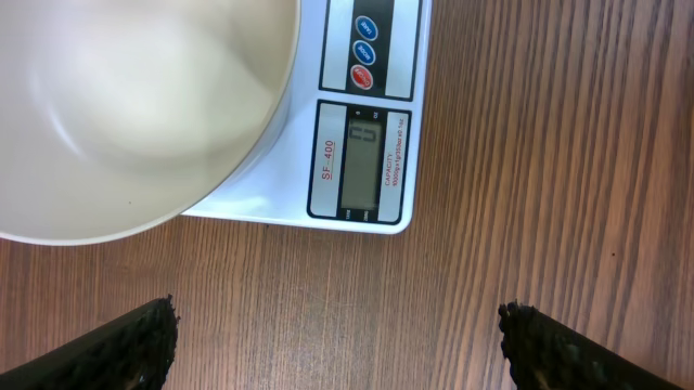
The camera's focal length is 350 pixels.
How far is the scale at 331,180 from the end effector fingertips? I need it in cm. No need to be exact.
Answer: Approximately 12 cm
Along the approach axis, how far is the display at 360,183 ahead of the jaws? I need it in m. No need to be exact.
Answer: Approximately 0.12 m
